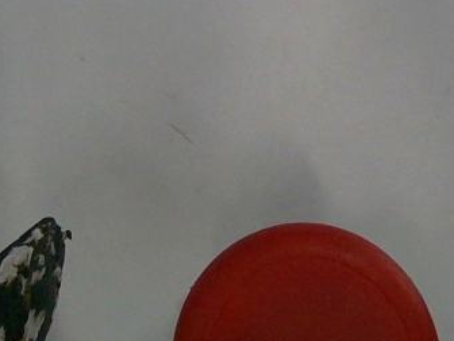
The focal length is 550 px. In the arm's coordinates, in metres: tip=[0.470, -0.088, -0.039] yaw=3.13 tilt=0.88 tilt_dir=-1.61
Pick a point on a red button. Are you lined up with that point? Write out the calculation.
Red button: at (307, 329)
Going straight down, the gripper lands at: (295, 235)
Offset right in the image: about -0.001 m
Offset up in the image: about -0.015 m
Image right, in the arm's axes = (cos(yaw), sin(yaw)) = (cos(3.13), sin(3.13)) = (-1.000, 0.012)
Image up, in the arm's axes = (-sin(yaw), cos(yaw)) = (-0.012, -1.000)
Move = offset right * image right + offset up * image up = -0.001 * (-1.000, 0.012) + (-0.015) * (-0.012, -1.000) = (0.001, 0.015) m
Goal = tip + move = (0.470, -0.088) + (0.001, 0.015) = (0.471, -0.073) m
Distance to move = sqrt(0.001^2 + 0.015^2) = 0.015 m
Lined up (within 0.02 m)? 0.015 < 0.02, so yes
